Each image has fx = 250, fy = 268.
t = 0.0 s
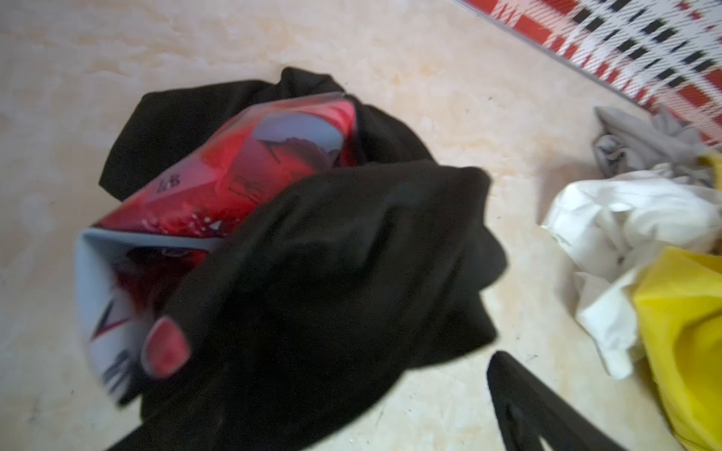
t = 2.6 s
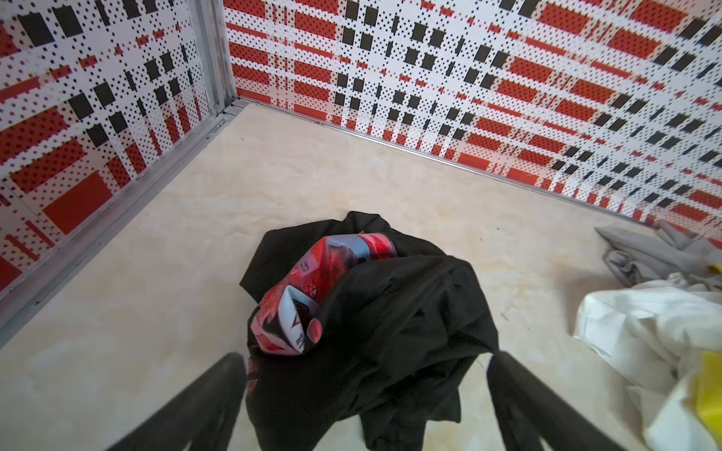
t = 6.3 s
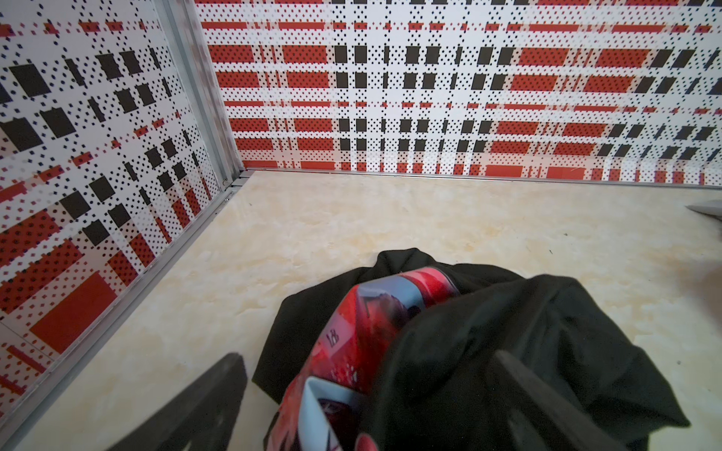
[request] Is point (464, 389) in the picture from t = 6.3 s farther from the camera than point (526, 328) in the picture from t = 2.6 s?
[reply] no
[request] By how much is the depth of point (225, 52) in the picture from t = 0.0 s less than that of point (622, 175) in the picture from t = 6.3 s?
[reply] 10.0 in
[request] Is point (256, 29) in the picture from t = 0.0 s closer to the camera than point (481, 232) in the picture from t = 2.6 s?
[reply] yes
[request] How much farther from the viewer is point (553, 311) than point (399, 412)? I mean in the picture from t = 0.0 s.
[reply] about 3.1 in
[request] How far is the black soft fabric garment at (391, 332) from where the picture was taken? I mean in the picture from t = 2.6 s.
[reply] about 6.9 in
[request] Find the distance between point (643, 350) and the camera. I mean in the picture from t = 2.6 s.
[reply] about 12.6 in
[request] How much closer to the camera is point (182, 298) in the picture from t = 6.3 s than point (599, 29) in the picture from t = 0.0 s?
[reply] 6.8 in
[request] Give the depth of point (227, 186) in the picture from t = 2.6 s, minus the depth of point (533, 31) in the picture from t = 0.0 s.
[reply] -3.7 in
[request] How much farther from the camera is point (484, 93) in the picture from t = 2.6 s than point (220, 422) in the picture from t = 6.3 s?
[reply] 14.9 in
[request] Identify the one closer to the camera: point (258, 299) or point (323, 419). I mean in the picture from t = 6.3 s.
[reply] point (323, 419)
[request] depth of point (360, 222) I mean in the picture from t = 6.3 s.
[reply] about 13.6 in
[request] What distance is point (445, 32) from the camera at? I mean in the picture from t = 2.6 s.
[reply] about 15.9 in
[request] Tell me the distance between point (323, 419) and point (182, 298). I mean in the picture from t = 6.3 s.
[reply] about 9.1 in
